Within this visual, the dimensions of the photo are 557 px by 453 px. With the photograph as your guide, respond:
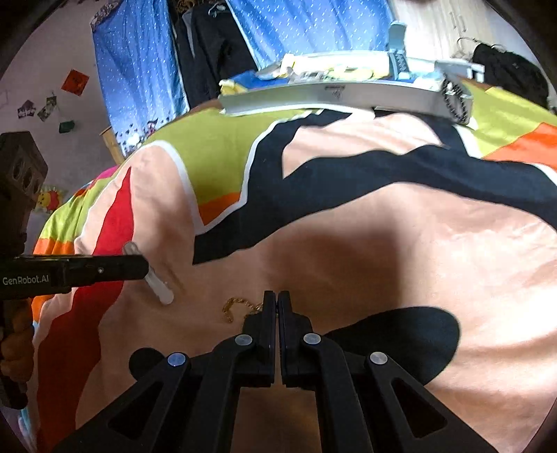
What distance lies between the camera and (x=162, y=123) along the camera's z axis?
37.46 inches

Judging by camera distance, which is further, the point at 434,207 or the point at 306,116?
the point at 306,116

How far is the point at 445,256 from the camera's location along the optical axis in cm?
10.0

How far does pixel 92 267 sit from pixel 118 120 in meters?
1.435

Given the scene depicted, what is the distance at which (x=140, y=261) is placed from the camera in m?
0.138

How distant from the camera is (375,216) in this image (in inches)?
5.23

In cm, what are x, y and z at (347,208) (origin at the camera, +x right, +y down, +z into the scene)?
(5.2, -2.4, 14.4)

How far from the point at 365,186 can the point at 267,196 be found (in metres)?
0.081

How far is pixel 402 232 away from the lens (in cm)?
12.0

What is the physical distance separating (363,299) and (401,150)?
0.144 metres

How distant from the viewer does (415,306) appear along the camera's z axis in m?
0.106

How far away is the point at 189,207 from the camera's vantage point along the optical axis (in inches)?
8.70

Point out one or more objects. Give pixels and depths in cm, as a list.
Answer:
- small white plastic clip (158,285): 15.0 cm

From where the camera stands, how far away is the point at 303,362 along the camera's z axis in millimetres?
72

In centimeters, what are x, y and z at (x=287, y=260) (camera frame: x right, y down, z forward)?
(0.9, 1.3, 15.7)

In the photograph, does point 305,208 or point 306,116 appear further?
point 306,116

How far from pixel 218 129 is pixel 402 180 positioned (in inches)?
9.10

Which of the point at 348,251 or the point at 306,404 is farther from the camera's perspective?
the point at 348,251
